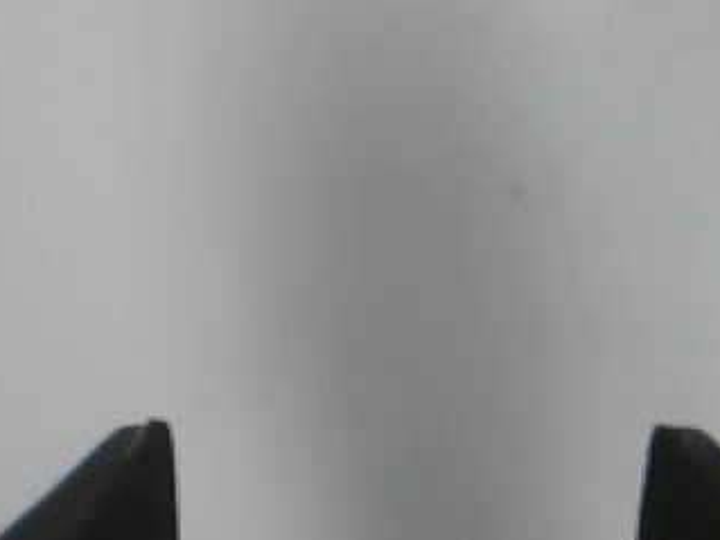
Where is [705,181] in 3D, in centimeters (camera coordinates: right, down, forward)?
(9.3, -2.4, 29.7)

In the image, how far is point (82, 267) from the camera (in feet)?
1.10

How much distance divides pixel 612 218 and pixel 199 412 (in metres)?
0.13

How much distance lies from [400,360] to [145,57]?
0.384ft

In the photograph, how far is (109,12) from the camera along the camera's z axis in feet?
1.09

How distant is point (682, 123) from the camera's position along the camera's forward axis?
0.30m

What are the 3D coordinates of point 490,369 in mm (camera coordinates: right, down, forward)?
(36, 28, 310)

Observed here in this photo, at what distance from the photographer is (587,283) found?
0.30 m

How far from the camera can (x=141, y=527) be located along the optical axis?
4.18 inches

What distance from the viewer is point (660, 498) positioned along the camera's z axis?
111mm

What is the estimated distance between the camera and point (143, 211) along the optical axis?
330 mm

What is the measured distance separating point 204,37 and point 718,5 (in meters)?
0.15

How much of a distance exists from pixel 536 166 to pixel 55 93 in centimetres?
14.6

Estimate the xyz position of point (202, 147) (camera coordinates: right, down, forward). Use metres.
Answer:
(-0.046, -0.036, 0.326)

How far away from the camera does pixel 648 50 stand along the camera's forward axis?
0.30 metres

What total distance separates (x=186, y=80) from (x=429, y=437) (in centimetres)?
12.6

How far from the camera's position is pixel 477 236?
310mm

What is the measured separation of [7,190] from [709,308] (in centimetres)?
20.7
